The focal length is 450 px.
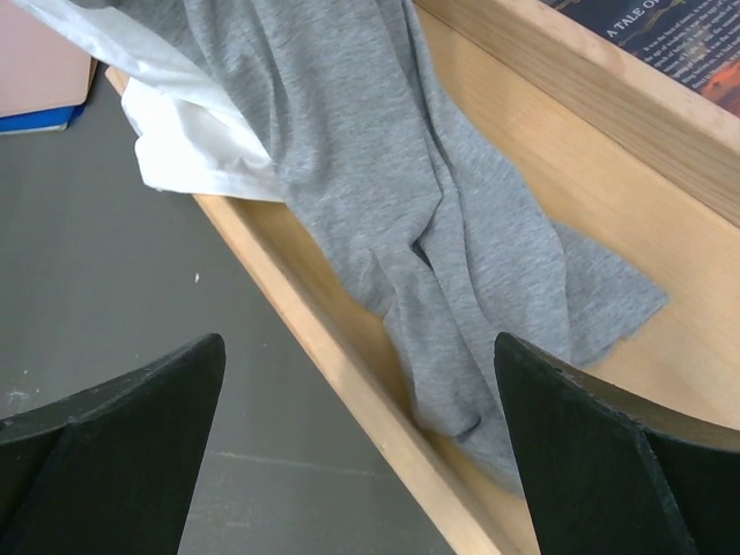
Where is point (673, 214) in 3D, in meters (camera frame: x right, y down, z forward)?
(0.174, -0.038, 0.256)

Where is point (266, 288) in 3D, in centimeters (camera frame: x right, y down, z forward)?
(-5.8, 0.4, 25.4)

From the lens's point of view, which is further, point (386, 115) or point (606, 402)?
point (386, 115)

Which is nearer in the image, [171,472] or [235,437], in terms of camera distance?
[171,472]

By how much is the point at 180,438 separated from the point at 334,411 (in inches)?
6.66

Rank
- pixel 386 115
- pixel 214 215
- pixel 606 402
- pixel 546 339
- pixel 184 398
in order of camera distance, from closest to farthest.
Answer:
pixel 606 402 < pixel 184 398 < pixel 546 339 < pixel 386 115 < pixel 214 215

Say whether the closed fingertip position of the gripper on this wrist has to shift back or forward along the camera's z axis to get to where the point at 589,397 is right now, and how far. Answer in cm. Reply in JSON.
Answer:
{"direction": "back", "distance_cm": 5.7}

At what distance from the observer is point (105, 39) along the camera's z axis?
0.25 meters

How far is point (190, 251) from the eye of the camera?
0.34 metres

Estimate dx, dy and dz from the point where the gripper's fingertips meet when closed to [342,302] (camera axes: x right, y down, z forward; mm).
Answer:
(-14, -7, 141)

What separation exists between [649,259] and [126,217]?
1.230 ft

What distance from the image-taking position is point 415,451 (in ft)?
0.68

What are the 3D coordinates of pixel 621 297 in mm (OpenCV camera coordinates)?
(129, 8, 231)

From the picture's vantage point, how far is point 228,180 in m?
0.29

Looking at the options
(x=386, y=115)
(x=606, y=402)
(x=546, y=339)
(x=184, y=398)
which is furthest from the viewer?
(x=386, y=115)

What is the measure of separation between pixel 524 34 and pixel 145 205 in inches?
12.04

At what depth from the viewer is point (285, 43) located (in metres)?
0.21

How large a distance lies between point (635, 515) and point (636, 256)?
0.714 ft

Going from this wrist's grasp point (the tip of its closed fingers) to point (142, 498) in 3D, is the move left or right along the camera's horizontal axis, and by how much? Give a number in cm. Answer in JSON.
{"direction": "left", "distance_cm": 4.4}

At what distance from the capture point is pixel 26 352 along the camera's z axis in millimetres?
350

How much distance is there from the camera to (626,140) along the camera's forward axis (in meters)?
0.27

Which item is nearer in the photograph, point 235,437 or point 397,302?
point 397,302

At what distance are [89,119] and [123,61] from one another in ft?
0.63

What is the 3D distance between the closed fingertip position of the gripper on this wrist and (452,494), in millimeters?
97

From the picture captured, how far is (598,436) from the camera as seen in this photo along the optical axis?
8.5 cm

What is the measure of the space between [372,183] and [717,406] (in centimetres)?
21.4

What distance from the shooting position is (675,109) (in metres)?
0.23
